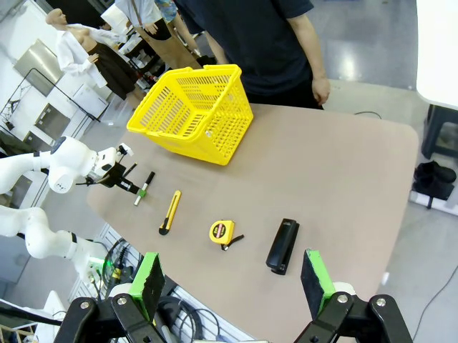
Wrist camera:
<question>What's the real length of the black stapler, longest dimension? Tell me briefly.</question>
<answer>4.6 inches, roughly.</answer>
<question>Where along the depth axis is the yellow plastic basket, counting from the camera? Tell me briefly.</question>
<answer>36.4 inches from the camera.</answer>
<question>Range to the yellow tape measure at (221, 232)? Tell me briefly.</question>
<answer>Depth: 25.0 inches.</answer>
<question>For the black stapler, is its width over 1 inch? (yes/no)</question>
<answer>yes</answer>
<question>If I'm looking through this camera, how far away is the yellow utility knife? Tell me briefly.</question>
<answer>About 29.3 inches.</answer>
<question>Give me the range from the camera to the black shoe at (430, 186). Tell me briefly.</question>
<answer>Maybe 42.4 inches.</answer>
